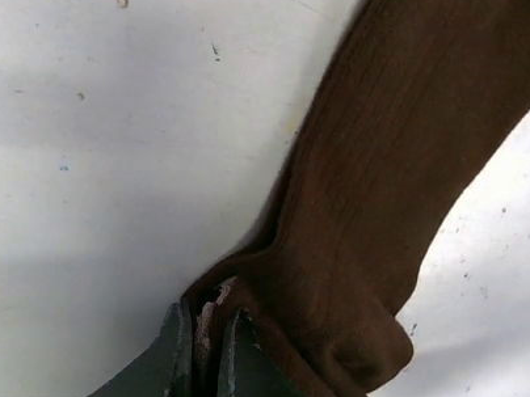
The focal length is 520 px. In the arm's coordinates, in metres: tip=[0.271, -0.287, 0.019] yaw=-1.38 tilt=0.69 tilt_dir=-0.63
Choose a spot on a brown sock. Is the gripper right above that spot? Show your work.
Brown sock: at (470, 25)
Going straight down, the gripper lands at: (203, 306)
Error right in the picture ≈ 0.095 m
Error up in the picture ≈ 0.078 m
Picture right, in the arm's axes = (cos(yaw), sin(yaw)) = (cos(-1.38), sin(-1.38)) = (0.190, -0.982)
Picture up, in the arm's axes = (-sin(yaw), cos(yaw)) = (0.982, 0.190)
Move = error right * picture right + error up * picture up = 0.095 * (0.190, -0.982) + 0.078 * (0.982, 0.190) = (0.095, -0.078) m
Target = tip + move = (0.271, -0.287) + (0.095, -0.078) = (0.366, -0.365) m
Distance to move = sqrt(0.095^2 + (-0.078)^2) = 0.123 m
Lined up (within 0.02 m)? 0.123 >= 0.02, so no
